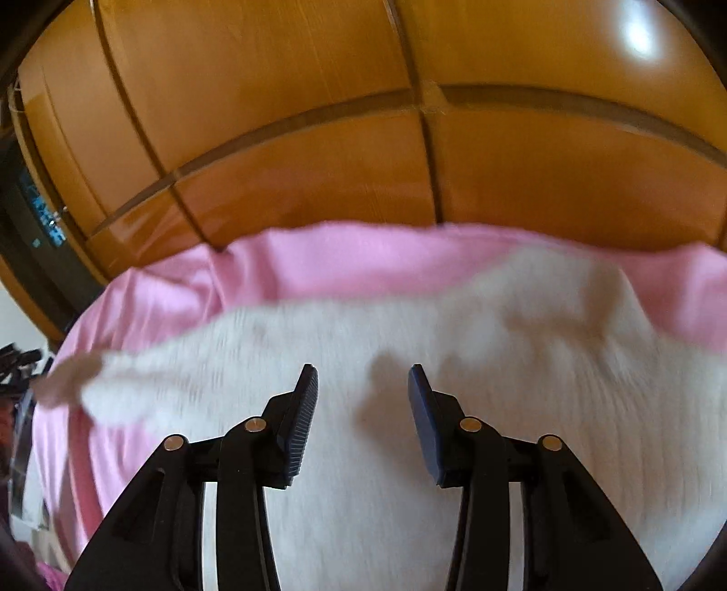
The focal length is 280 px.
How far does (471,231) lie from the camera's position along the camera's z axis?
9.77 inches

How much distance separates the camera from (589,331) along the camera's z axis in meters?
0.144

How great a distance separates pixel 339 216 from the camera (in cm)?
30.6

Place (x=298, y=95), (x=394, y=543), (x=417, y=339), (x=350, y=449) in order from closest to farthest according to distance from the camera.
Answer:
(x=394, y=543) → (x=350, y=449) → (x=417, y=339) → (x=298, y=95)

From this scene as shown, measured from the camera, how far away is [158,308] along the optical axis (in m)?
0.319

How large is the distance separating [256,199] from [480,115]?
274mm

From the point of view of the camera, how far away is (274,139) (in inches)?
9.70

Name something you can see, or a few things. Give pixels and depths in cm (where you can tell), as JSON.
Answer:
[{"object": "blurred white garment", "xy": [406, 361]}, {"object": "pink sheet", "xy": [318, 264], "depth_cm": 26.4}]

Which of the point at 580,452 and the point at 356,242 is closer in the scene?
the point at 580,452

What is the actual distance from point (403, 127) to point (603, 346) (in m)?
0.228

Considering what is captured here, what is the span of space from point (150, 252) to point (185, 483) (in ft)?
2.116

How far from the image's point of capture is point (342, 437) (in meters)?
0.135

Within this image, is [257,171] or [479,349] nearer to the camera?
[479,349]

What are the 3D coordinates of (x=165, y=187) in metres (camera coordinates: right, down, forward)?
(-0.319, -0.186, 0.341)

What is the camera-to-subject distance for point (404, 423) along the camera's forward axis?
0.438 ft

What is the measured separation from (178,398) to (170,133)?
33.0 centimetres

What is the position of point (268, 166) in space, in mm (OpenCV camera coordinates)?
(-107, -154, 277)

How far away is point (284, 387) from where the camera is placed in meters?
0.167
